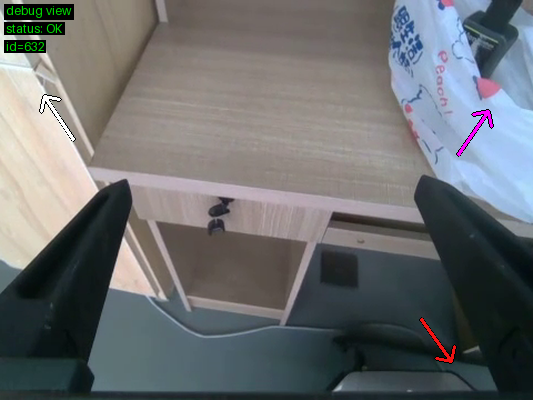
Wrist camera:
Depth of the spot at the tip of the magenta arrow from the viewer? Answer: 15.4 in
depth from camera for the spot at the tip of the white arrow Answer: 15.8 in
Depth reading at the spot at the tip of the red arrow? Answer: 41.3 in
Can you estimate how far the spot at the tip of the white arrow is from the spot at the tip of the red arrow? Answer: 45.3 in
